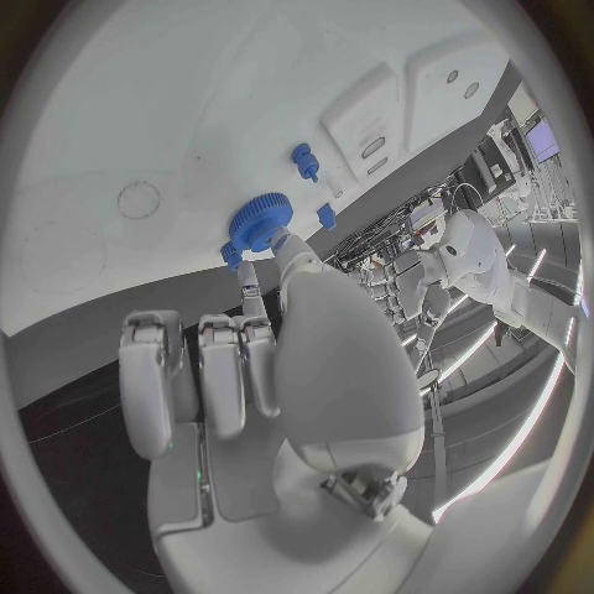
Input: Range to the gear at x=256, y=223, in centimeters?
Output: Its depth is about 12.8 centimeters.
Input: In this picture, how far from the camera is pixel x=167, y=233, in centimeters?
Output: That's 9.2 centimeters.
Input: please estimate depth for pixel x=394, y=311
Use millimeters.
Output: Somewhere near 245 millimeters.
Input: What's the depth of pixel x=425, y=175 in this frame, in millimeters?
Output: Maybe 265 millimeters.
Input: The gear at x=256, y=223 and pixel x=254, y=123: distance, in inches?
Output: My estimate is 2.7 inches.
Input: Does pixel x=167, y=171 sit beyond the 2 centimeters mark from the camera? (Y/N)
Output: Y
